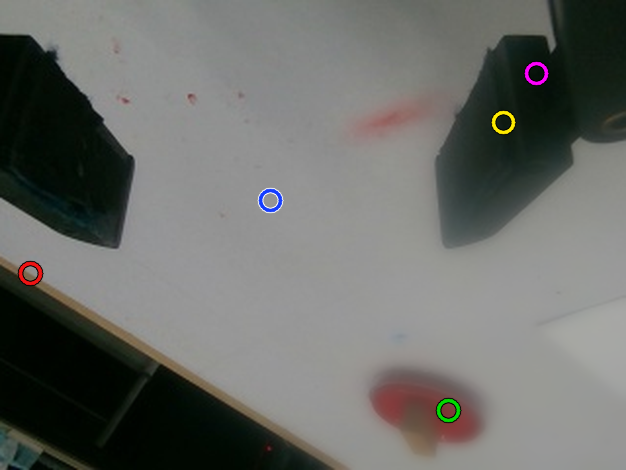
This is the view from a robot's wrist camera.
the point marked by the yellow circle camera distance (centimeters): 6.6
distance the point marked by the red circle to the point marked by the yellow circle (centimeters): 47.0
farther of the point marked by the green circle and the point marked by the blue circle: point marked by the green circle
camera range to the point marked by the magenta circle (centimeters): 6.4
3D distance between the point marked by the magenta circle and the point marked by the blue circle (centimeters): 16.2
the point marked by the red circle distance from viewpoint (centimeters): 41.7
